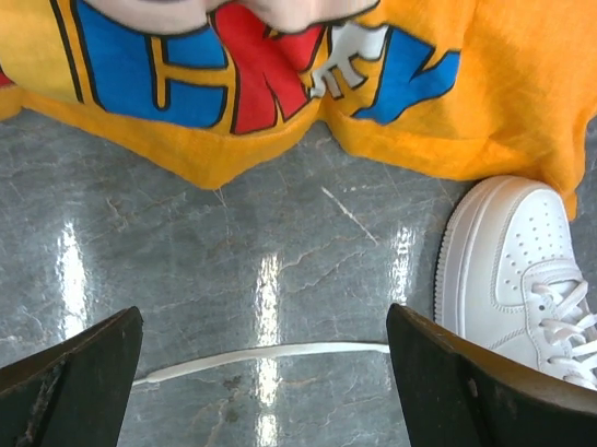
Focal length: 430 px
find the forward offset of the shoe from the fingertips along the gripper's axis
In mm, please. Format: JSON -> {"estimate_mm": 111}
How far apart sideways are the gripper tips and the shoe, and in what direction? In mm, please. Format: JSON Use signs: + is right. -> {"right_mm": 185}
